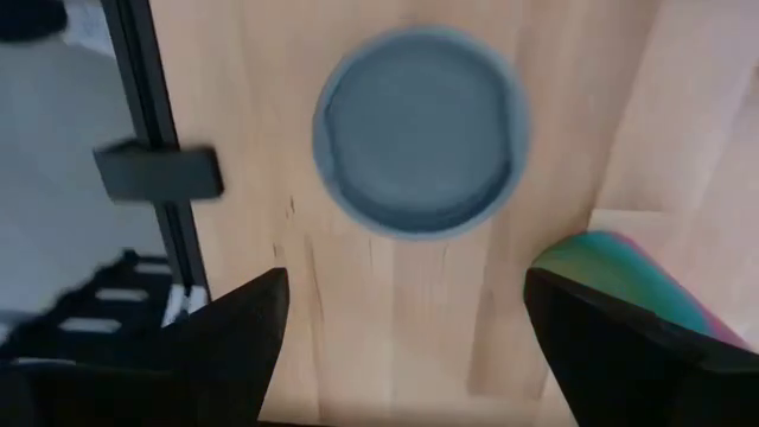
Prompt: Determine the lateral and vertical displacement of the end effector required to align it with the grey-topped can at column 421, row 131 in the tool frame.
Response: right: 0.9 centimeters, up: 3.1 centimeters

Prompt: From fingertips to the teal-sided can at column 629, row 286, what's the distance?
Response: approximately 8.8 centimeters

Prompt: Robot, how far forward along the tool axis is the grey-topped can at column 421, row 131 from your fingertips?
Response: approximately 7.5 centimeters

